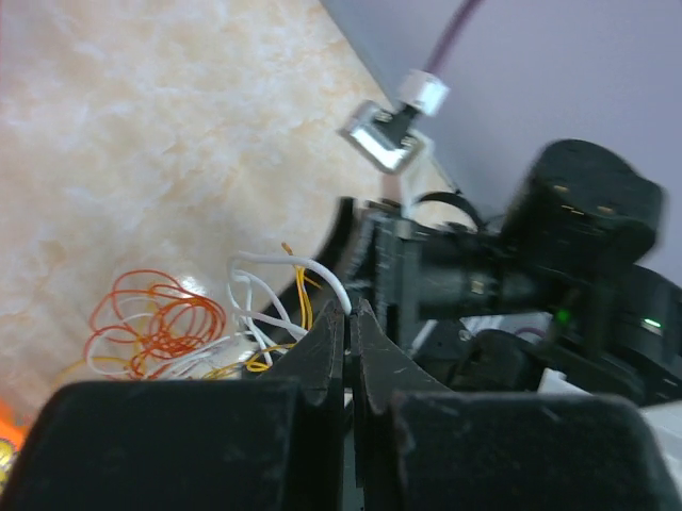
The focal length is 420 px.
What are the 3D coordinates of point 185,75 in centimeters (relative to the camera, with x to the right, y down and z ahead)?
(-16.0, -18.1, 41.2)

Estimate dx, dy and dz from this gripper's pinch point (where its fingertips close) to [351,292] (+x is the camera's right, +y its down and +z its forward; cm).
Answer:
(0.1, 0.0, 6.8)

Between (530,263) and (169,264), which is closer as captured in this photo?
(530,263)

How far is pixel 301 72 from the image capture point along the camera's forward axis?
49.2cm

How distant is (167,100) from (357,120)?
0.254 m

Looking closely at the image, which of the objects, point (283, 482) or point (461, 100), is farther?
point (461, 100)

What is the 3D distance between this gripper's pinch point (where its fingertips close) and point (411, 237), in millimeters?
89

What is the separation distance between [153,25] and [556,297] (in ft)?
1.426

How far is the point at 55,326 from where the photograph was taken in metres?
0.309

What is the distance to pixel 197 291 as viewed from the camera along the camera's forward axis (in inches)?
14.63

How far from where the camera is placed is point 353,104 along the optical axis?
0.527 metres

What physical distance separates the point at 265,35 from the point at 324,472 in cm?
51.2

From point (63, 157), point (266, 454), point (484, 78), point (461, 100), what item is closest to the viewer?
point (266, 454)

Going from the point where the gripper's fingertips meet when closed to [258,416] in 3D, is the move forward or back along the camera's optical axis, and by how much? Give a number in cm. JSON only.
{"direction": "back", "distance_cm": 11.7}

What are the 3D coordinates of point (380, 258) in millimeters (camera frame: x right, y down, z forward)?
(17, 1, 212)

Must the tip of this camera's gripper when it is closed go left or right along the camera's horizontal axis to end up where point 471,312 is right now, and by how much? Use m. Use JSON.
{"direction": "right", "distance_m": 0.077}

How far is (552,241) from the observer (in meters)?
0.217

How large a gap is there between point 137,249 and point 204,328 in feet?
0.288

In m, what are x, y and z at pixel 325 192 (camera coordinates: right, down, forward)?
(-0.024, -0.073, 0.473)

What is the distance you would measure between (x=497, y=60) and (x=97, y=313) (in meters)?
0.518

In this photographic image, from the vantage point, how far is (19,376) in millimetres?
292

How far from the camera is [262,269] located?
0.410 m

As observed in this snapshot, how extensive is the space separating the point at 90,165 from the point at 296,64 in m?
0.262

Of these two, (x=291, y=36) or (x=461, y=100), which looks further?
(x=461, y=100)

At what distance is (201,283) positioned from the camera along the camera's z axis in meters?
0.375

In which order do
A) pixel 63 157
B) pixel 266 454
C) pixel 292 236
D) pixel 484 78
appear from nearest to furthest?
pixel 266 454 < pixel 63 157 < pixel 292 236 < pixel 484 78

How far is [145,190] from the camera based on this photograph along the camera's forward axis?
0.367 meters
